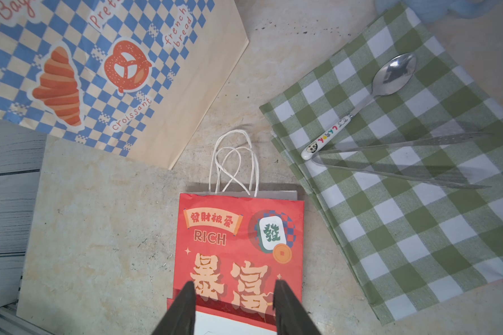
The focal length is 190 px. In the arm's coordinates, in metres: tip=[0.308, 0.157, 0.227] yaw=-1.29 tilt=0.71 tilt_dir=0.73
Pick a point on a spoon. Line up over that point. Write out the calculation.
Spoon: pixel (391, 76)
Going straight down, the gripper lands at: (283, 237)
Offset right in the picture ≈ 0.143 m
Offset up in the picture ≈ 0.196 m
Picture right, in the arm's axes = (cos(yaw), sin(yaw)) = (cos(-1.29), sin(-1.29)) = (0.277, -0.961)
Picture up, in the arm's axes = (-sin(yaw), cos(yaw)) = (0.961, 0.277)
Move = offset right × picture right + offset up × picture up = 0.143 × (0.277, -0.961) + 0.196 × (0.961, 0.277) = (0.228, -0.083) m
Target = tip + move = (0.308, 0.157) + (0.228, -0.083) = (0.536, 0.074) m
Distance to move = √(0.228² + (-0.083)²) = 0.243 m
Already lined up (within 0.02 m)? 0.243 ≥ 0.02, so no
